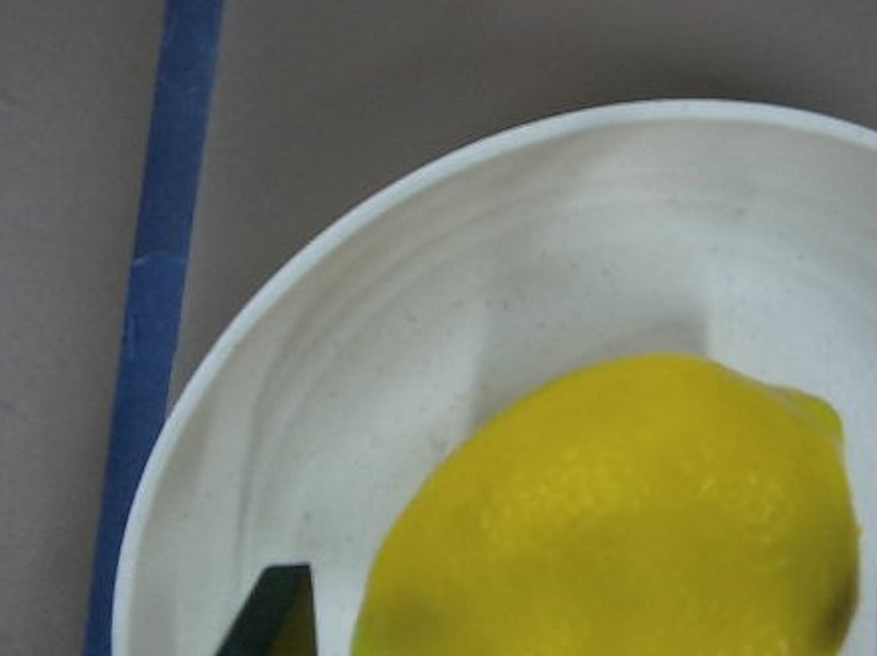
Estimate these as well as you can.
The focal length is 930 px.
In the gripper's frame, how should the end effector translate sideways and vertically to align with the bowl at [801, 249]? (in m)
right 0.043 / up 0.054
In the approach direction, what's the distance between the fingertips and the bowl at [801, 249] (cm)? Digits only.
2.8
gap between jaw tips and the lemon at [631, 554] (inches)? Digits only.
0.4
